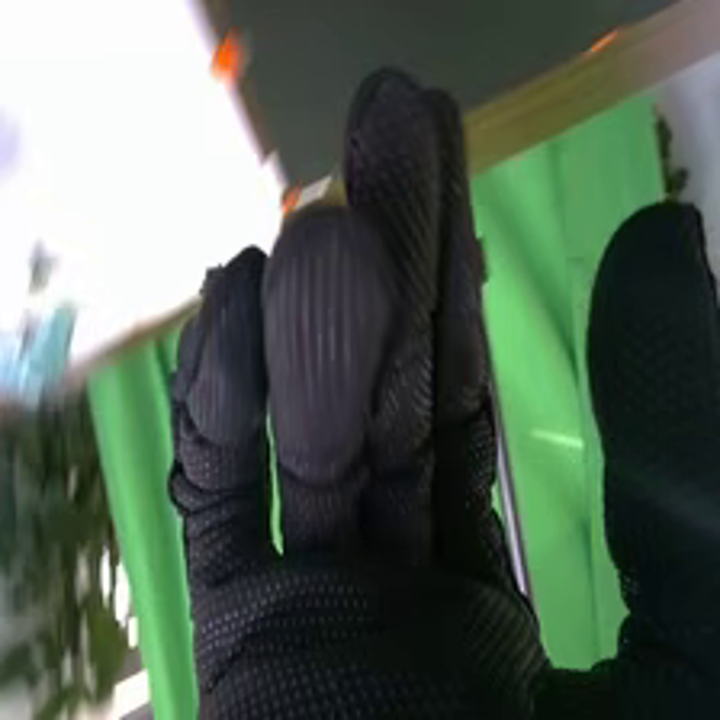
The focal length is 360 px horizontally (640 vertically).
Input: please estimate depth for the spot at pixel 152,419
A) 76 cm
B) 126 cm
C) 45 cm
Output: B
Input: What's the distance from my viewpoint to the spot at pixel 236,236?
A) 29 cm
B) 58 cm
C) 115 cm
Output: A
Input: quick check: the spot at pixel 316,171 or the spot at pixel 88,474 closer to cam?
A) the spot at pixel 88,474
B) the spot at pixel 316,171
Output: B
Input: Under 200 cm from the camera, the spot at pixel 557,528?
A) Yes
B) No
Output: A
